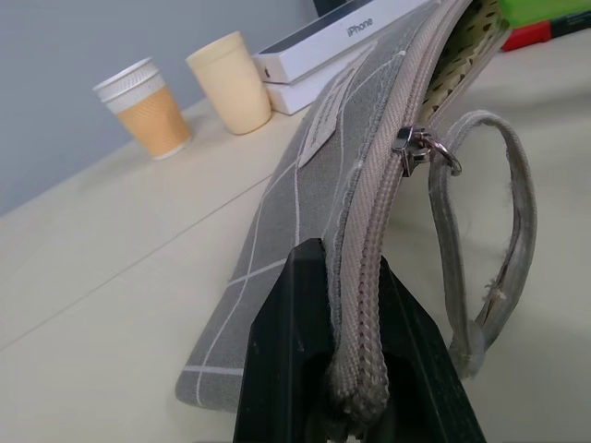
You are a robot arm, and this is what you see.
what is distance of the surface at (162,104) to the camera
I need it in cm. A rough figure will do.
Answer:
41 cm
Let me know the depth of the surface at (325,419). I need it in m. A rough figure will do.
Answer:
0.06 m
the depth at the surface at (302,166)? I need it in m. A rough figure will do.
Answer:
0.14 m
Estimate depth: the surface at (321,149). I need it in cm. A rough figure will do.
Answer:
13 cm
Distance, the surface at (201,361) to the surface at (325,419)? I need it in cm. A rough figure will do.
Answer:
9 cm
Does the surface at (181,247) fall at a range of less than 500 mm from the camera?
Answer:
yes
